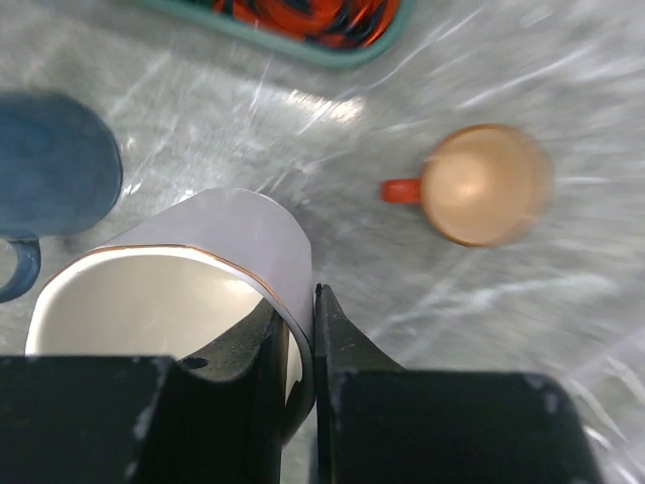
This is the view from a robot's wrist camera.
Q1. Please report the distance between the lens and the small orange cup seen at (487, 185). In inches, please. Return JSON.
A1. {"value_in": 8.1}

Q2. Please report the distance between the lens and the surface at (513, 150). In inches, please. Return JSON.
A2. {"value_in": 7.9}

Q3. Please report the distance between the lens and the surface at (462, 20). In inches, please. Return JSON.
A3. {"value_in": 9.3}

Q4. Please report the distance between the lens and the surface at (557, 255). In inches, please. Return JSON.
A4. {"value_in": 10.6}

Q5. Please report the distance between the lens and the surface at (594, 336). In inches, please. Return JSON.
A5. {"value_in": 11.1}

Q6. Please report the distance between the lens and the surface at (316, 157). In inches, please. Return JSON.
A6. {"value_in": 10.1}

